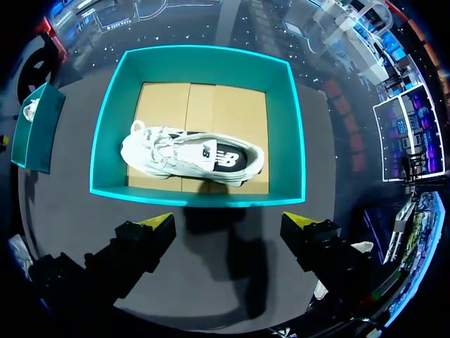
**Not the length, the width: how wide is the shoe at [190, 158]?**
Somewhere near 7.3 centimetres.

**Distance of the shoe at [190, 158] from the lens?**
I'd estimate 24.3 centimetres.

